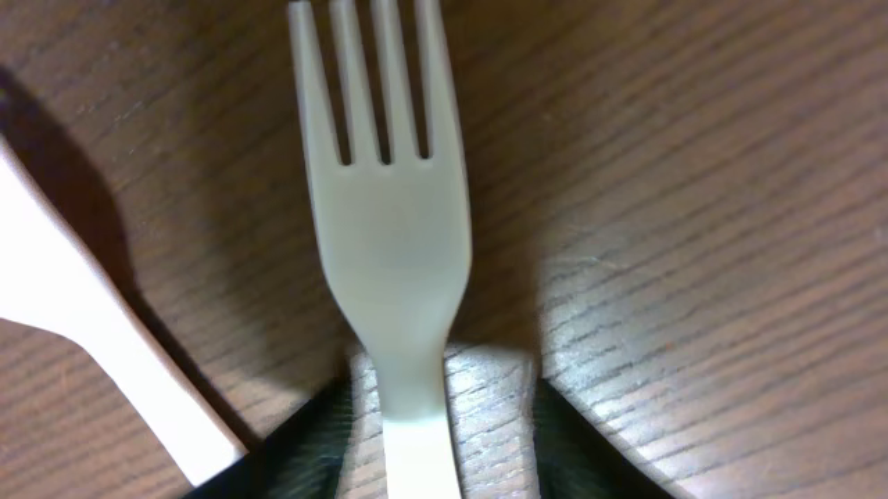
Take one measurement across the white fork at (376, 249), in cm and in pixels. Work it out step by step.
Actual size ≈ 2.6 cm
Opposite edges: (321, 255), (470, 239)
Size in pixels = sqrt((470 - 321)^2 + (255 - 239)^2) = 150 px
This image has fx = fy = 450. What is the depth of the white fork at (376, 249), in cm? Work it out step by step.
Depth = focal length * actual size / size in pixels = 450 * 2.6 / 150 = 7.8 cm
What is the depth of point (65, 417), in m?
0.099
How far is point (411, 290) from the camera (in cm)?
8.1
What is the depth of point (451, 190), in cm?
7.5
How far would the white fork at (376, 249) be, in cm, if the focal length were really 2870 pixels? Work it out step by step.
Depth = focal length * actual size / size in pixels = 2870 * 2.6 / 150 = 49.7 cm
